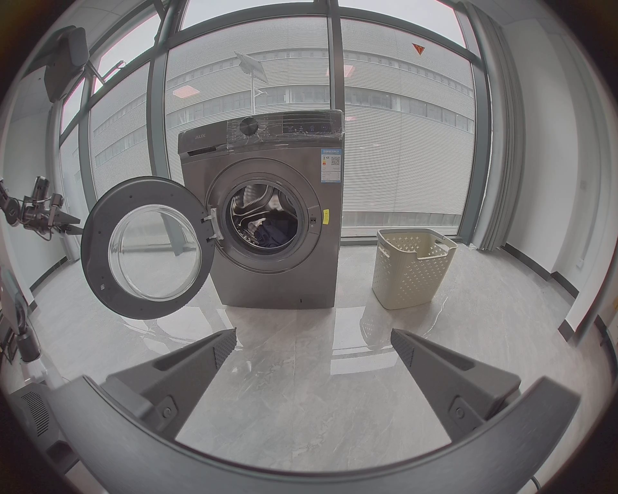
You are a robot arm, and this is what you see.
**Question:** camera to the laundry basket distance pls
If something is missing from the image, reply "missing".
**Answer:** 635 millimetres

